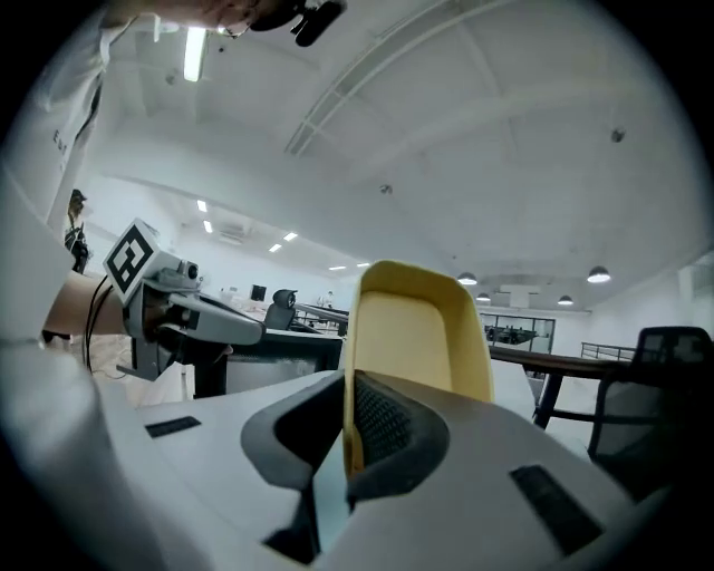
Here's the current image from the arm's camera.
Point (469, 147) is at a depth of 1.64 metres.
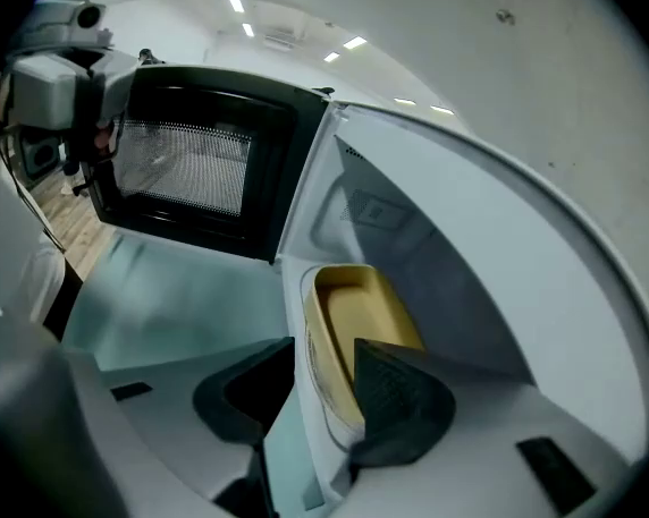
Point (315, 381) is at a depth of 0.17 metres.
